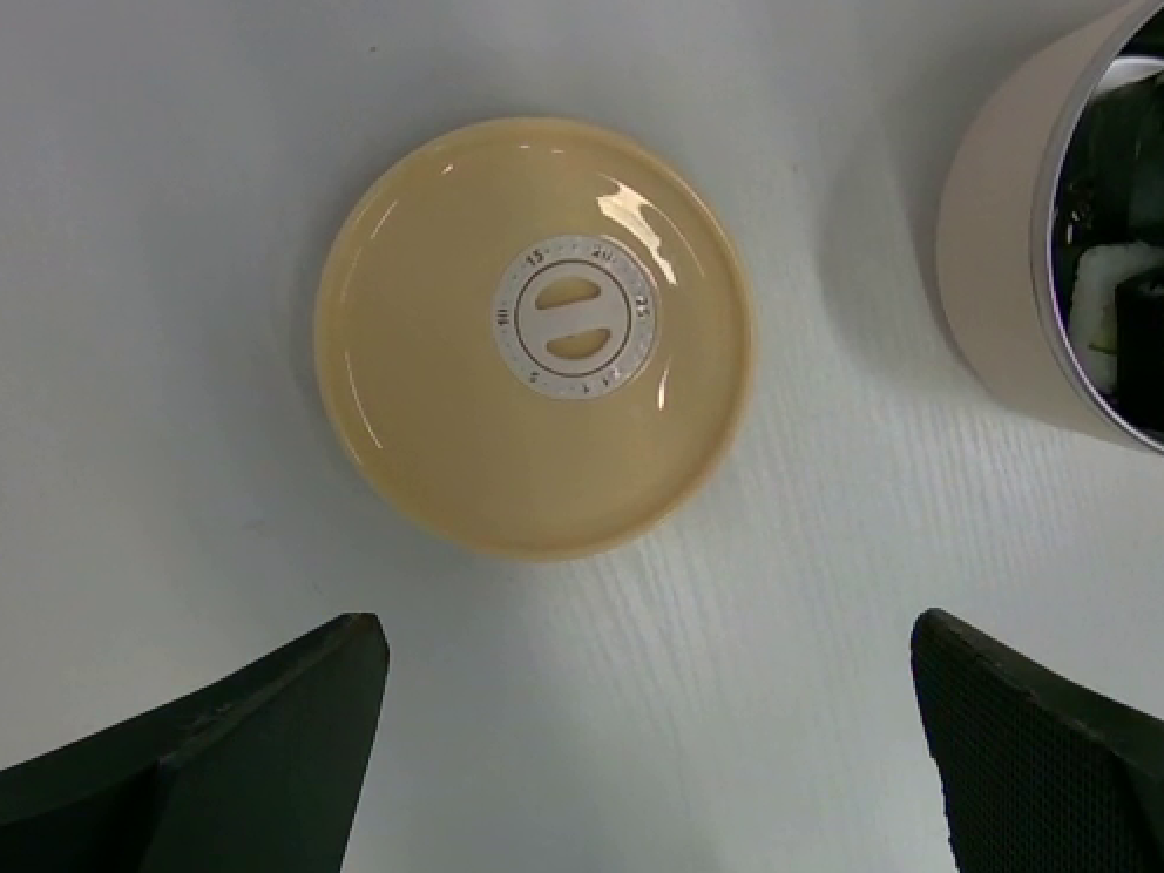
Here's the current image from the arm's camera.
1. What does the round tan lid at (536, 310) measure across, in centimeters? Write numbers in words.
Eleven centimetres.
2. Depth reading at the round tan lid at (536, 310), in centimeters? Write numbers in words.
Twenty-four centimetres.
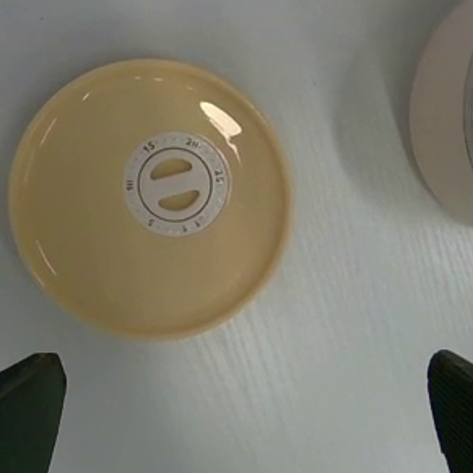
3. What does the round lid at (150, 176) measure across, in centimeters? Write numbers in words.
Eleven centimetres.
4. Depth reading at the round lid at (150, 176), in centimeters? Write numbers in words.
Twenty-six centimetres.
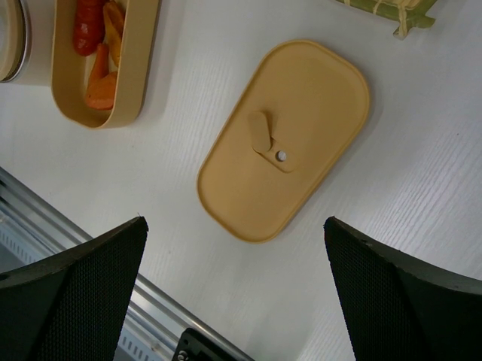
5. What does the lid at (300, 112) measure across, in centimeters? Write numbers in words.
Ten centimetres.
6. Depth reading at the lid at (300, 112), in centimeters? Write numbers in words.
Twenty-five centimetres.
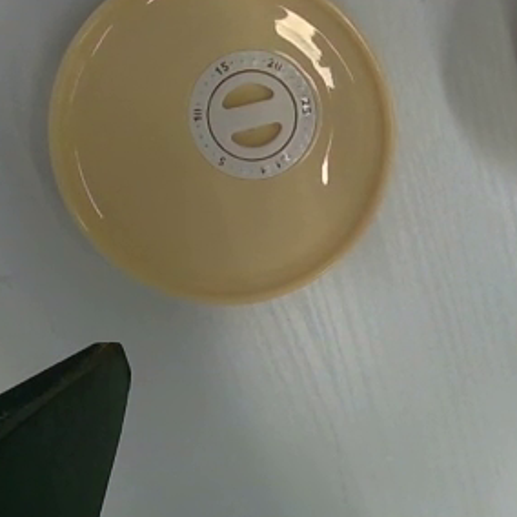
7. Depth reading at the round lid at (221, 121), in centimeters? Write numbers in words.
Twenty-four centimetres.
